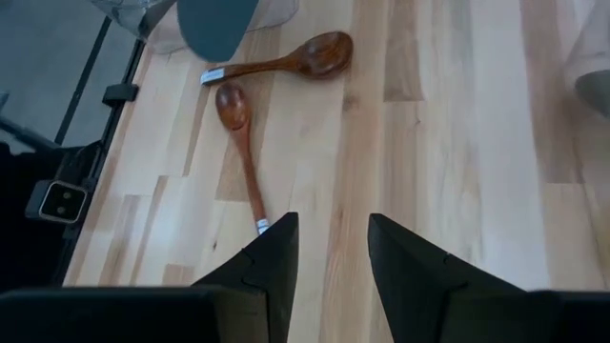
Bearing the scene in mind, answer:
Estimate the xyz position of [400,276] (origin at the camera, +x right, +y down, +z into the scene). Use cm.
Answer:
(2.4, 2.6, 7.7)

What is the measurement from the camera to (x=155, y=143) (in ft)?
1.31

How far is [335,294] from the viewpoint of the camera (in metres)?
0.28

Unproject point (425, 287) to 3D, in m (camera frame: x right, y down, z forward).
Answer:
(0.025, 0.024, 0.065)

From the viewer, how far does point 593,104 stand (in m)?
0.25

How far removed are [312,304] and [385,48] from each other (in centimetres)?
28.1

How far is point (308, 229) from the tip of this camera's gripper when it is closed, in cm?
19.8

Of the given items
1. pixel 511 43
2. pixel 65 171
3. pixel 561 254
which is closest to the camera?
pixel 561 254

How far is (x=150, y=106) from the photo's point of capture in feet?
1.40

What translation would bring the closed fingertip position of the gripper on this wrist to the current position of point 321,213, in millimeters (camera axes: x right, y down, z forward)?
(6, 21, 196)

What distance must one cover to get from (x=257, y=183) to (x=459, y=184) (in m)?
0.20

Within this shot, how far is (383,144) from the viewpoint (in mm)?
311

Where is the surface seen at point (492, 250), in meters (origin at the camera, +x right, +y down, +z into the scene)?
(0.154, 0.063, 0.253)

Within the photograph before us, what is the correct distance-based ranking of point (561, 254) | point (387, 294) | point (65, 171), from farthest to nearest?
point (65, 171) → point (561, 254) → point (387, 294)

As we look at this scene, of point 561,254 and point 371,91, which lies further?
point 371,91

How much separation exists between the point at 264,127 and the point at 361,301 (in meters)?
0.21

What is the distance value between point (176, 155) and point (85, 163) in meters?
0.13

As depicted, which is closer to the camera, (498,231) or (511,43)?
(498,231)

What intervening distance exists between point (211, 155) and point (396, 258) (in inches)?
12.69

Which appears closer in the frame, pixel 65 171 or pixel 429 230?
pixel 429 230

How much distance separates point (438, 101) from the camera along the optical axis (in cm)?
30.9

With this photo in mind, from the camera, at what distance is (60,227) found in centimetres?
40.4

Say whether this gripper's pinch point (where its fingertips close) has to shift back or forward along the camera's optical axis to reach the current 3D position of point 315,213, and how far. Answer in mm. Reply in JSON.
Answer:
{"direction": "forward", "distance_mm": 198}

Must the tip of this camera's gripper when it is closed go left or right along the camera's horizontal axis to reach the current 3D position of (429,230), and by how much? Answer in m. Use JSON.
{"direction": "right", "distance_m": 0.099}

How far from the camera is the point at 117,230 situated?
372 millimetres

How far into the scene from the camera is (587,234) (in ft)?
0.78

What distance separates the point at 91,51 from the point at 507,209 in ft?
8.51
